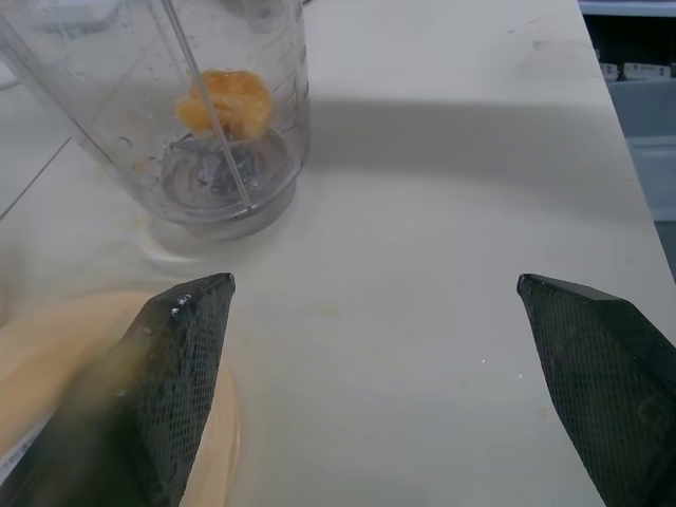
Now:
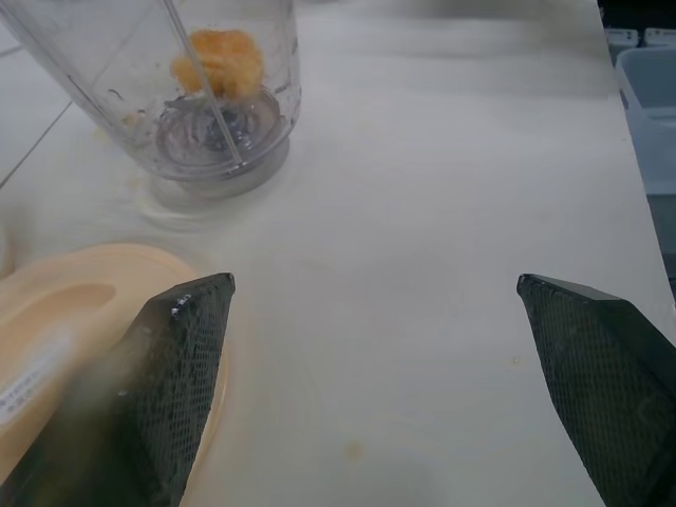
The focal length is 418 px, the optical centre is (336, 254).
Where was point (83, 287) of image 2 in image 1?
[82, 339]
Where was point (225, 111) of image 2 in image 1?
[233, 152]
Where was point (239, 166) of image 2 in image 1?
[247, 209]
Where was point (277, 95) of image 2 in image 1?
[284, 136]
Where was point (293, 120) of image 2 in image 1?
[302, 162]
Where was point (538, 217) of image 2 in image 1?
[556, 255]
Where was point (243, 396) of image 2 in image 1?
[257, 457]
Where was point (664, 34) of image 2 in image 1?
[642, 68]
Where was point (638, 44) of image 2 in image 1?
[618, 78]
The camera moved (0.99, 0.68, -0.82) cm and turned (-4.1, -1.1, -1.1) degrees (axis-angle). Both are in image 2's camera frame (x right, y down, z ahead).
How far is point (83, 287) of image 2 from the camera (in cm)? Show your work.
Same point in image 1: (82, 339)
Lens distortion: small
Without the rotation = (82, 339) rotated by (4.1, 1.1, 1.1) degrees = (94, 303)
Disparity in y = 303 - 287 = 16 px
Pixels from centre = 303 - 254 = 49 px
Depth = (focal length * move down - pixels from centre * move ahead) / disparity = (418 * 0.68 - 49 * (-0.82)) / 16 = (284.24 - (-40.18)) / 16 = 324.42 / 16 = 20.3 cm
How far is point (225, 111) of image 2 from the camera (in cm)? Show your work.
Same point in image 1: (233, 152)
Lens distortion: small
Without the rotation = (233, 152) rotated by (4.1, 1.1, 1.1) degrees = (242, 118)
Disparity in x = 242 - 225 = 17 px
Pixels from centre = 242 - 336 = -94 px
Depth = (focal length * move right - pixels from centre * move ahead) / disparity = (418 * 0.99 - (-94) * (-0.82)) / 17 = (413.82 - 77.08) / 17 = 336.74 / 17 = 19.8 cm
